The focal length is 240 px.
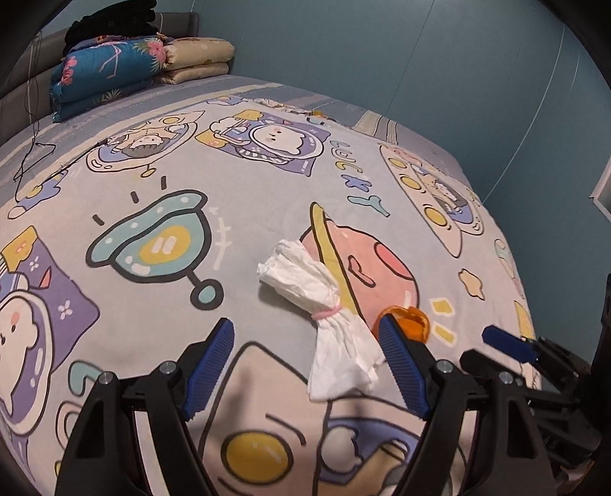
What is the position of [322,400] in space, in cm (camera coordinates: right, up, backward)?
(1.3, -11.0, -15.9)

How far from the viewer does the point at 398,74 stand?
3.287 ft

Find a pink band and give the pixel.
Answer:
(327, 314)

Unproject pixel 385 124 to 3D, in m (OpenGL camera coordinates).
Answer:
(0.411, 0.694, -1.024)

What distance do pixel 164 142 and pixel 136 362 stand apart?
1.272ft

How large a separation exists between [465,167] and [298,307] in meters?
1.558

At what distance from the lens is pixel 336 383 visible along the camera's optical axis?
0.162m

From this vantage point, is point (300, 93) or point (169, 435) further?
point (300, 93)

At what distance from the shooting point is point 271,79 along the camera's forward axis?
1302 millimetres

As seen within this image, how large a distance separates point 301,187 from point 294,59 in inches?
58.37

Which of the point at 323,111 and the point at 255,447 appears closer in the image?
the point at 255,447

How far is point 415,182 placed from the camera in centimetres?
44.1

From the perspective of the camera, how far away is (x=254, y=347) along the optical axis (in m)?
0.179

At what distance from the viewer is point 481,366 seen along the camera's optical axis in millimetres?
112

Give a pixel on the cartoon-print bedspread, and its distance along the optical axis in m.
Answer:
(267, 183), 0.324 m

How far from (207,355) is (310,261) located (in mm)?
130

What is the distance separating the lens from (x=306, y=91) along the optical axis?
1216 millimetres

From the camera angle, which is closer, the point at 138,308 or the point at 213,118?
the point at 138,308

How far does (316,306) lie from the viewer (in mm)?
191
